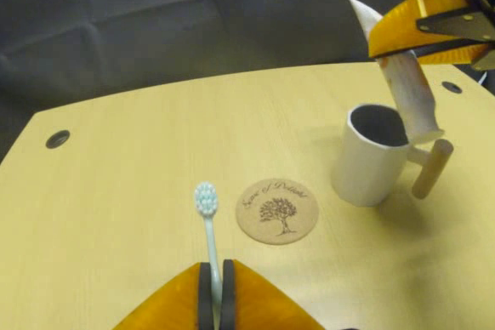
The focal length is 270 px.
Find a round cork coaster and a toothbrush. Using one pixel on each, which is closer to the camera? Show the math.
Round cork coaster: pixel (278, 204), depth ≈ 32.1 cm
Toothbrush: pixel (206, 202), depth ≈ 15.0 cm
Compare the depths: 15.0 < 32.1
Closer to the camera: toothbrush
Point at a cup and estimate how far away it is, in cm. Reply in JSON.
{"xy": [376, 149], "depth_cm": 24.3}
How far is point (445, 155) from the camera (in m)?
0.220
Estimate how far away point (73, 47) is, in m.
0.617
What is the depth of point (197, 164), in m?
0.398
